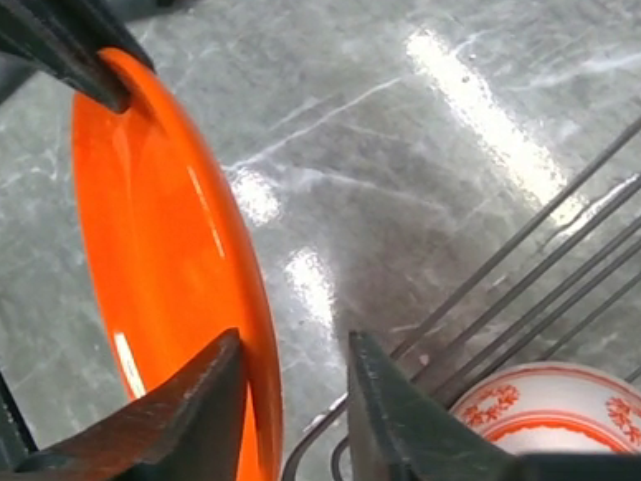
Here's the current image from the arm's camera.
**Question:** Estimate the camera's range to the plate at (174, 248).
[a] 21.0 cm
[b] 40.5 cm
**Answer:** [a]

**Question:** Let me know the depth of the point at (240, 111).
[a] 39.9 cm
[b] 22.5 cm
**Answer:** [a]

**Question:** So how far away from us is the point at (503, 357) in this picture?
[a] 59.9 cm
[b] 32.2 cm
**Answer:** [b]

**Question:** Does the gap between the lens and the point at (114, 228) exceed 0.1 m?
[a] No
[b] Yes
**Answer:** [b]

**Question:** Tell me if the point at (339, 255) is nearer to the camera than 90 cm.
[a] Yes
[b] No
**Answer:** [a]

